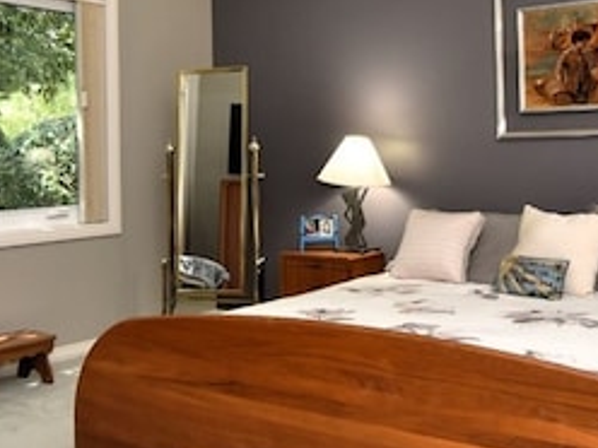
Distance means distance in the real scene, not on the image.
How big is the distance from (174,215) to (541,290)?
2454 mm

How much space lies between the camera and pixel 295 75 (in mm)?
5063

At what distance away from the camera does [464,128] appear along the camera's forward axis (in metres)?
4.41

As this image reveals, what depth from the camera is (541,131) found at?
13.6ft

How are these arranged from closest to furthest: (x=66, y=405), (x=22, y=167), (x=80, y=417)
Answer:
(x=80, y=417)
(x=66, y=405)
(x=22, y=167)

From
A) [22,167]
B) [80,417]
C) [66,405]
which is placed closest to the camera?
[80,417]

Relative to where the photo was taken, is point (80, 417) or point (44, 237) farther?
point (44, 237)

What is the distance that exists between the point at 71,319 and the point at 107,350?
74.8 inches

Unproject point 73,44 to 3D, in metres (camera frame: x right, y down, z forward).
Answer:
(-1.27, -1.03, 4.76)

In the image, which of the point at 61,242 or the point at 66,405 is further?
the point at 61,242

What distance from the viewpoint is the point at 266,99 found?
5.23m

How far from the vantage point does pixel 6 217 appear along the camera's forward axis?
451cm

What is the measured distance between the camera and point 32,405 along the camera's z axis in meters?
3.87

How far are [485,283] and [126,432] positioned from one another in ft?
5.54

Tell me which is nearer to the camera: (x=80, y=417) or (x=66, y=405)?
(x=80, y=417)

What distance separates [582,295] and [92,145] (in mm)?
2800

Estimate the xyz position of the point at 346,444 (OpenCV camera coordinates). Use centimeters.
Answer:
(13, 59, 234)

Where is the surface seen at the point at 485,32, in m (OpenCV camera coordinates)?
(0.98, -1.01, 4.27)

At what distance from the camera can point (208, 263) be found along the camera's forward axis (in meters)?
4.96

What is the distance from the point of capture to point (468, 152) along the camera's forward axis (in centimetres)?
440

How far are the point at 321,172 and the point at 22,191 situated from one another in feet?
5.35

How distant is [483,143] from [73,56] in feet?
7.70

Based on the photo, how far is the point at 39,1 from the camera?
14.9 feet
